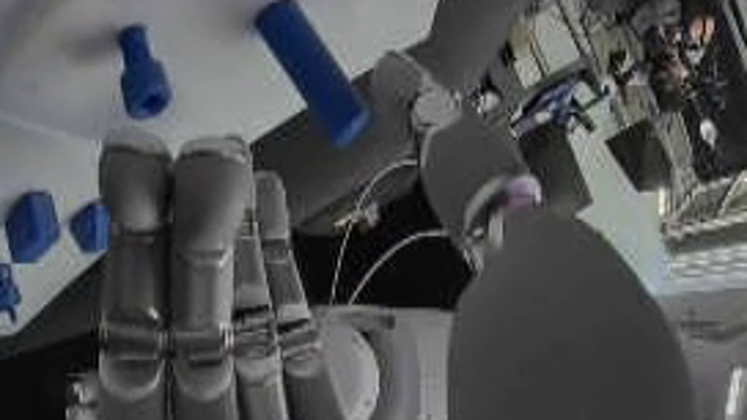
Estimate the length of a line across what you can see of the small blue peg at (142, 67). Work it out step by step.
Actual span: about 2.3 cm
Opposite edges: (136, 25), (150, 120)
Span in the image = sqrt((150 - 136)^2 + (120 - 25)^2) = 96 px
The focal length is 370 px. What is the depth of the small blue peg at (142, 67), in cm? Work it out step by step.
Depth = focal length * actual span / span in the image = 370 * 2.3 / 96 = 8.9 cm
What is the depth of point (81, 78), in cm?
9.0
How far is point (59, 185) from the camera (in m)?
0.13
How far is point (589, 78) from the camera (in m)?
1.14
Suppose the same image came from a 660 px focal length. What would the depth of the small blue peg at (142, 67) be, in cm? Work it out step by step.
Depth = focal length * actual span / span in the image = 660 * 2.3 / 96 = 15.8 cm
